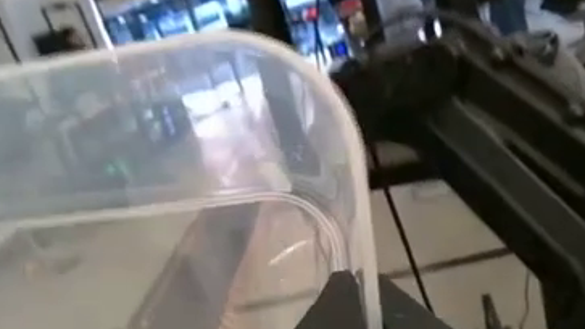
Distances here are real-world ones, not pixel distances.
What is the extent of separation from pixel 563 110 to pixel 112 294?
270 millimetres

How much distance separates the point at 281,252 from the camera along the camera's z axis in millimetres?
162

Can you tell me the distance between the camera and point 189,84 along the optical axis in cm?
16.0

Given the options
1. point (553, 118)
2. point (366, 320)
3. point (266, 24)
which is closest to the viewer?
point (366, 320)

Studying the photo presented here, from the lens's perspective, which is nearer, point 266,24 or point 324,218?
point 324,218

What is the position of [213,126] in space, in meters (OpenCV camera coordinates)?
(-0.024, -0.011, 0.164)

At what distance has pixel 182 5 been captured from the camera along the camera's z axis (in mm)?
5190

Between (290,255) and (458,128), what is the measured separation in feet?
0.810

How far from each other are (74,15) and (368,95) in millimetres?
5508

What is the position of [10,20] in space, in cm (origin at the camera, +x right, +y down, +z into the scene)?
(-259.4, -131.7, 500.6)

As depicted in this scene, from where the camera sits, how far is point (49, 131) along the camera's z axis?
166 millimetres

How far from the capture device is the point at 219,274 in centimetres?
16.4

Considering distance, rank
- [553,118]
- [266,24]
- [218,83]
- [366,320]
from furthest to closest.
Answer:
[266,24] > [553,118] > [218,83] > [366,320]

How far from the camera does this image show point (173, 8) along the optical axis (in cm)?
520.1

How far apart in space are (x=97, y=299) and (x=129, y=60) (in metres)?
0.075

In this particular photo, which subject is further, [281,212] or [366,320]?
[281,212]

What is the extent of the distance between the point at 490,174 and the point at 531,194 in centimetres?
3.1

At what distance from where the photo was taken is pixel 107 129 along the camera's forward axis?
0.166m

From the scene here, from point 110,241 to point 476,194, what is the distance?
27.4 centimetres

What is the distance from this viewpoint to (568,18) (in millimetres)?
3805

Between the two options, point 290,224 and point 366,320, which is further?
point 290,224

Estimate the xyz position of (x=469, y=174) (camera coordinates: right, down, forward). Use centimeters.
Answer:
(12.5, 0.8, 36.4)

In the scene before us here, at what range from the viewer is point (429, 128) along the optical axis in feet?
1.265
